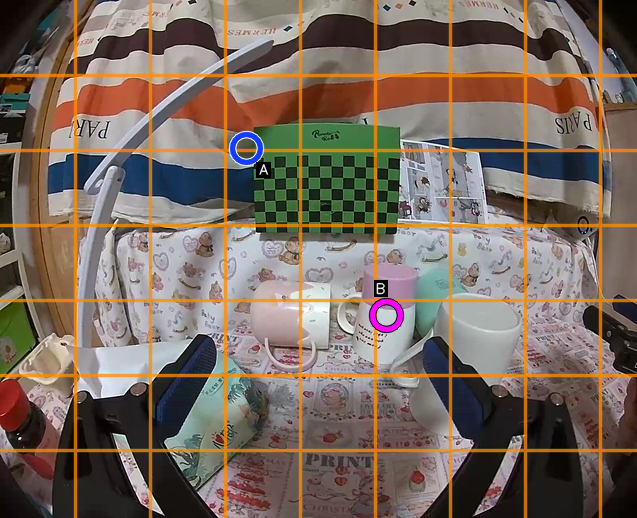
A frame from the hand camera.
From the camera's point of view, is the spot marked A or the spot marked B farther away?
The spot marked A.
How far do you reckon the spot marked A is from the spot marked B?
About 31.1 cm.
